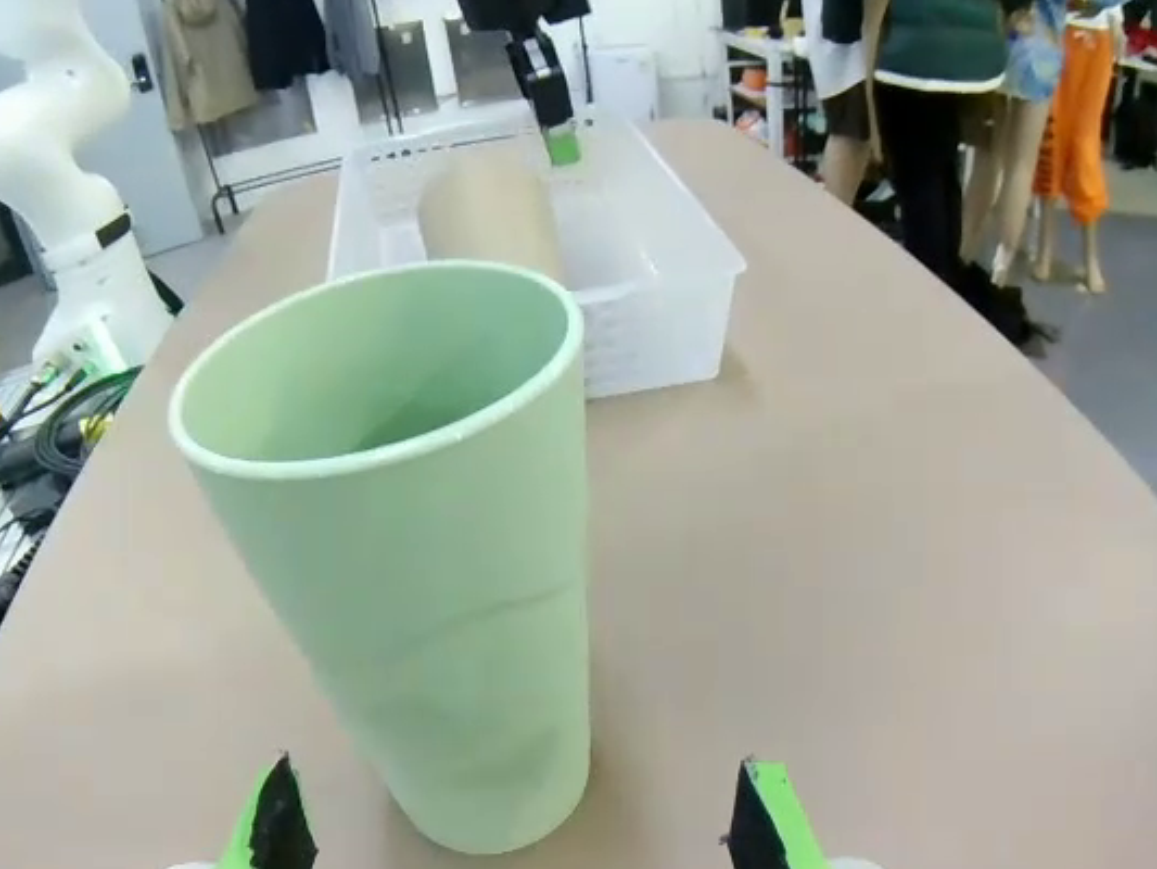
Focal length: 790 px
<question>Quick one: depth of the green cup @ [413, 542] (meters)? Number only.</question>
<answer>0.134</answer>
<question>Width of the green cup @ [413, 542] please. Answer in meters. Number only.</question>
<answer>0.070</answer>
